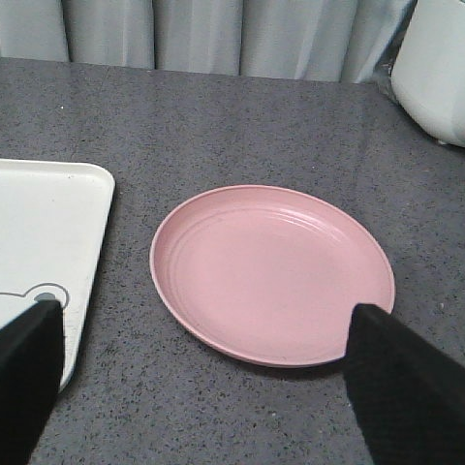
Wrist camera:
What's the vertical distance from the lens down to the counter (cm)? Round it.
It's 30 cm up.
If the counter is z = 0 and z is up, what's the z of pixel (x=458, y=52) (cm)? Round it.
Its height is 12 cm.
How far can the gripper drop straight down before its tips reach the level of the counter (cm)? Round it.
The drop is 20 cm.
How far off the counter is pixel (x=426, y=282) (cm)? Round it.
It's 0 cm up.
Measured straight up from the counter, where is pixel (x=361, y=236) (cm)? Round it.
Its height is 3 cm.
